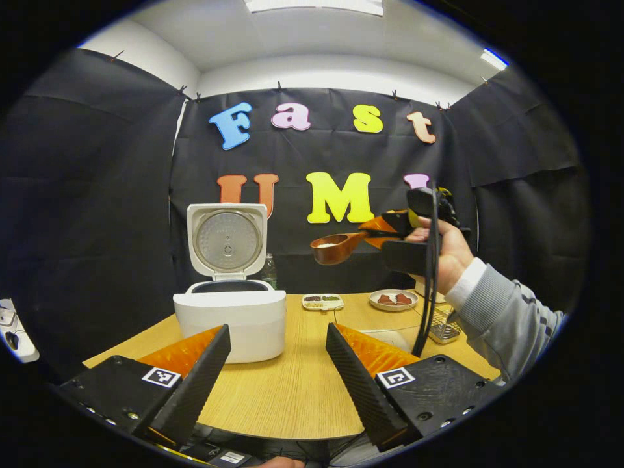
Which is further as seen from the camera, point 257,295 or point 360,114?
point 360,114

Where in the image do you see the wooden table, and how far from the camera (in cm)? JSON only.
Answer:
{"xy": [288, 390], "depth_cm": 26.1}

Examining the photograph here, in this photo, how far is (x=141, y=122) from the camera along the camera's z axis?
2.055 feet

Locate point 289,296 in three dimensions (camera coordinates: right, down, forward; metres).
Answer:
(-0.090, 0.301, 0.837)

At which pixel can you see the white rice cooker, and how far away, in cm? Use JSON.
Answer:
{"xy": [229, 318], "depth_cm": 31.2}

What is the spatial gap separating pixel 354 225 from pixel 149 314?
44.65 inches

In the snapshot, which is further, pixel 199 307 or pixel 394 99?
pixel 394 99

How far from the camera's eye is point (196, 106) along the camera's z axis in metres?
0.927

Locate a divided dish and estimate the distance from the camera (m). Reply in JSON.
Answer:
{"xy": [323, 301], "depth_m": 0.752}

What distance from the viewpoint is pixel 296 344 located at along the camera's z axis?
440 millimetres

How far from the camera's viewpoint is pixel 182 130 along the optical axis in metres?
0.906

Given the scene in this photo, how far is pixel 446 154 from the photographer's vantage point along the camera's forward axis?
37.14 inches

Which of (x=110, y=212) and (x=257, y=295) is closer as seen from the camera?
(x=257, y=295)

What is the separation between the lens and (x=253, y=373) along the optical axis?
30.6 centimetres

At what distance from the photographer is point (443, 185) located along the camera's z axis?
95.0 cm

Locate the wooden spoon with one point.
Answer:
(335, 247)

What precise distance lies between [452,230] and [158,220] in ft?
3.650

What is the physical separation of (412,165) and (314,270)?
32.95 inches

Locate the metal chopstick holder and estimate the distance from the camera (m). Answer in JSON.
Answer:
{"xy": [444, 330], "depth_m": 0.405}

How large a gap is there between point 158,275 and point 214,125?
0.982 meters

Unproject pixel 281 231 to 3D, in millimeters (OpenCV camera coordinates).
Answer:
(-147, -13, 981)

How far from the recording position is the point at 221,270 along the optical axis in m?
0.552
